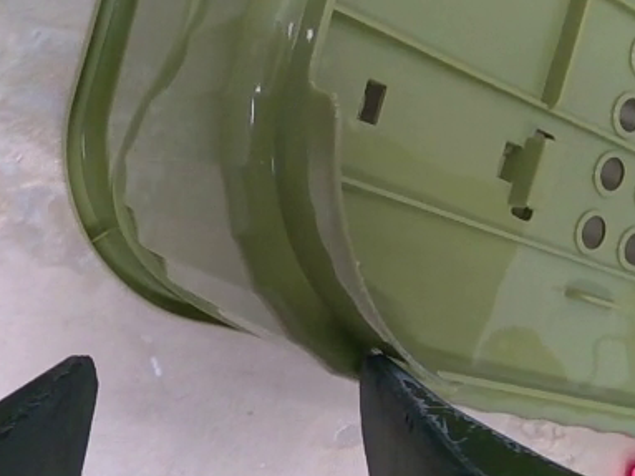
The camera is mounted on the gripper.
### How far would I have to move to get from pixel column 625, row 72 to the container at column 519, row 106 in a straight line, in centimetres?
3.5 centimetres

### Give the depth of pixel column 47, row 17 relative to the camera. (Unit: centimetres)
23.8 centimetres

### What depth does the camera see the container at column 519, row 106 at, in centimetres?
16.7 centimetres

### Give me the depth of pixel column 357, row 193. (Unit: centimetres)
15.0 centimetres

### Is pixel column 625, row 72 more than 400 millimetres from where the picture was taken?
no

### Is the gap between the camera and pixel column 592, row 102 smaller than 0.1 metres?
no

